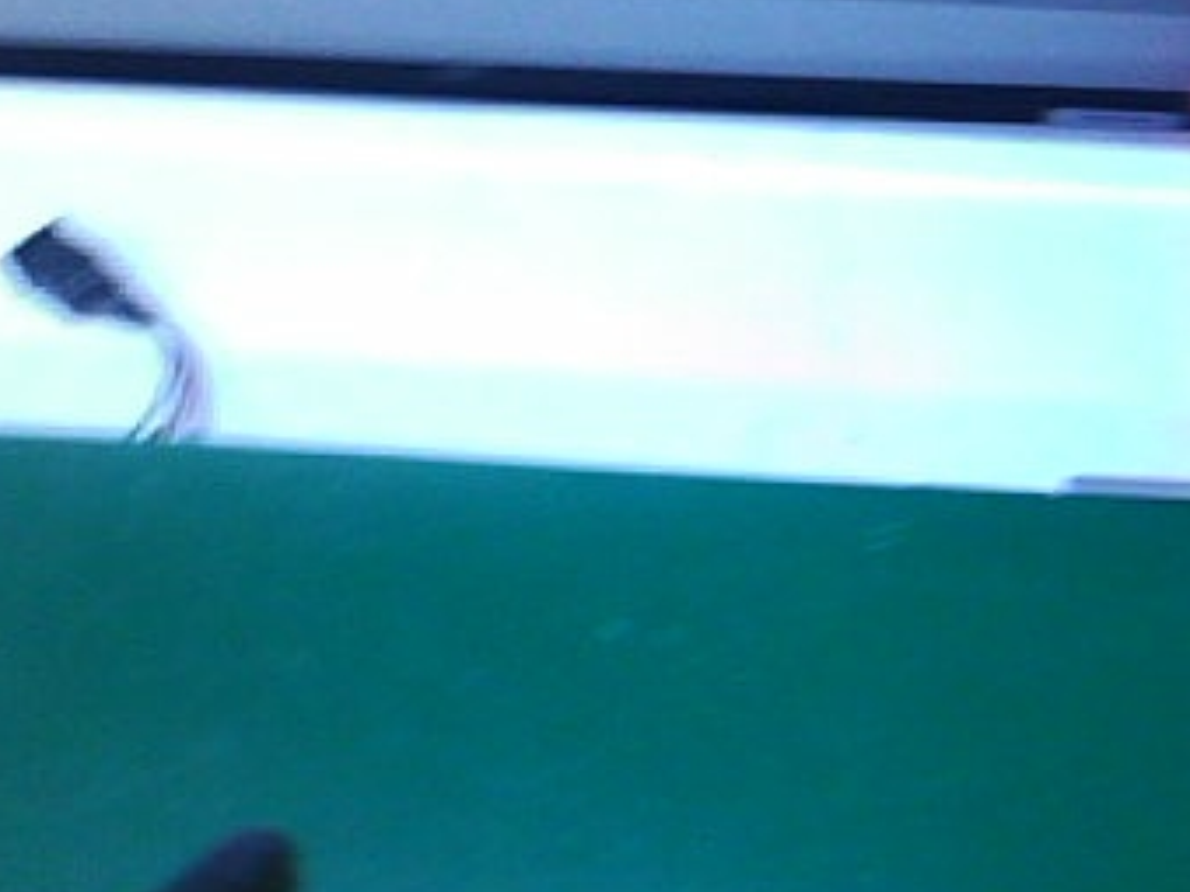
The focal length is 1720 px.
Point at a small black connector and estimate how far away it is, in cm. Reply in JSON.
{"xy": [50, 264], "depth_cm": 47.8}
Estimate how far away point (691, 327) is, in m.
0.477
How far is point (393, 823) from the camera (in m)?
0.326
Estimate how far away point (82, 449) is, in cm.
37.0
